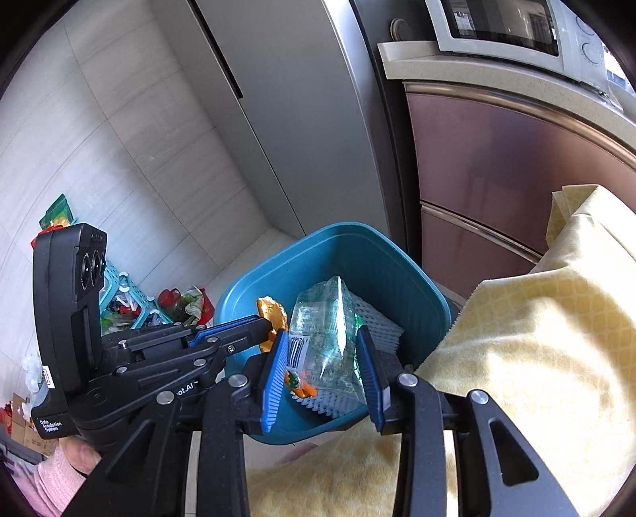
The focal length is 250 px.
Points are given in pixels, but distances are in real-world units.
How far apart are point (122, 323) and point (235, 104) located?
3.465 feet

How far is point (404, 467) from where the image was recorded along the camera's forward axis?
47 millimetres

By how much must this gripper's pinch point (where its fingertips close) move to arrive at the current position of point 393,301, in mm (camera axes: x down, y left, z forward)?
(-7, -84, 144)

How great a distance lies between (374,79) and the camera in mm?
375

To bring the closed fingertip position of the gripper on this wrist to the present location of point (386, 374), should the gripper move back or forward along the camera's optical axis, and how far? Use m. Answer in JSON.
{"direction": "back", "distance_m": 0.045}

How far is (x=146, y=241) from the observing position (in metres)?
1.041

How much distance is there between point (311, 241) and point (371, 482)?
0.242 meters

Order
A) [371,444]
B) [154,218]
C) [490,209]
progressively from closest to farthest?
[371,444] < [490,209] < [154,218]

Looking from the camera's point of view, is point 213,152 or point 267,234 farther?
point 267,234

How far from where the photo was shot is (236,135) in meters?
0.881

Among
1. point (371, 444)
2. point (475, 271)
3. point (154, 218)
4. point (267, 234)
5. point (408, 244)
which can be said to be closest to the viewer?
point (371, 444)

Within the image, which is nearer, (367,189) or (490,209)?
(490,209)

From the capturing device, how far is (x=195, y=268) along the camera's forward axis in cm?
129.7

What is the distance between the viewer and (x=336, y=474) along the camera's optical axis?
3.46 inches

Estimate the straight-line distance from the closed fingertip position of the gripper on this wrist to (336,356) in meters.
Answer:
0.013

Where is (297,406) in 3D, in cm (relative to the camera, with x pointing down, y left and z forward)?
(13.9, 2.4, 23.5)

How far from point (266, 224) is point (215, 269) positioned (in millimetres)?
412

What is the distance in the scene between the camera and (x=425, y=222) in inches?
25.02

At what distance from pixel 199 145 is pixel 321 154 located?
0.783 meters

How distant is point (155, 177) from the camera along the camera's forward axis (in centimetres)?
93.3

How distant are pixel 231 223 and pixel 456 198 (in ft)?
3.848

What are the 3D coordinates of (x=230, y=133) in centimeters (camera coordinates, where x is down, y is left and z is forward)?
(-63.0, 39.8, 90.6)

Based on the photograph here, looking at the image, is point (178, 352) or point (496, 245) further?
point (496, 245)

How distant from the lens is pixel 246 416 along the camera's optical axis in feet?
0.212

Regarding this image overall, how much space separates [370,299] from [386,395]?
0.820 feet

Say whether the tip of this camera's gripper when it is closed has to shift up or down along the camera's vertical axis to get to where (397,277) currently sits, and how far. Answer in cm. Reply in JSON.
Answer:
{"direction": "up", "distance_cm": 3.4}

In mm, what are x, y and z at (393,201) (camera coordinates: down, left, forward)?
(-196, -195, 603)
